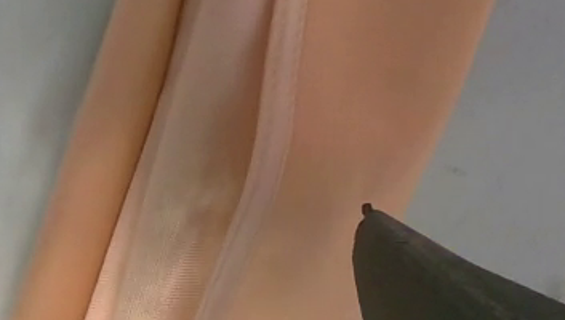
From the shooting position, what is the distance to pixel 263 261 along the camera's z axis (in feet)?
0.52

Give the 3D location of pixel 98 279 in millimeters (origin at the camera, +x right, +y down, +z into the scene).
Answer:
(-44, 29, 162)

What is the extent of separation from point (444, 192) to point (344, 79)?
0.225 ft

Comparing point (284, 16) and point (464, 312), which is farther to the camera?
point (284, 16)

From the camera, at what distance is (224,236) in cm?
15.6

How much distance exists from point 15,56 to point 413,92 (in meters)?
0.09

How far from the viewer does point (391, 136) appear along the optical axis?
16.8cm

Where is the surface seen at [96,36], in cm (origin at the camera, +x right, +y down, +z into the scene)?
(-4.4, -2.9, 15.9)

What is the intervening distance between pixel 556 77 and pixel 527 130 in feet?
0.06

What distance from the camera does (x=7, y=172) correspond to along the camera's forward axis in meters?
0.16

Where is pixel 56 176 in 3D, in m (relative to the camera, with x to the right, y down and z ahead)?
(-0.054, 0.004, 0.159)

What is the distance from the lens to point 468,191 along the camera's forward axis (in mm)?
216

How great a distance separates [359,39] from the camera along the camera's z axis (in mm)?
159

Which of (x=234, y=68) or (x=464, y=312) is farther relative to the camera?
(x=234, y=68)

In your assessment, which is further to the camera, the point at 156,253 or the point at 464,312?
the point at 156,253

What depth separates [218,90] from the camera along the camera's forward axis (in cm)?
15.1

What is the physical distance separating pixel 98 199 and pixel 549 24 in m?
0.14

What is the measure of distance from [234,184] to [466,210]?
9.1 cm

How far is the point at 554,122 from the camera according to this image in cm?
21.9

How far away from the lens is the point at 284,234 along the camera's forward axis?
16.0 centimetres
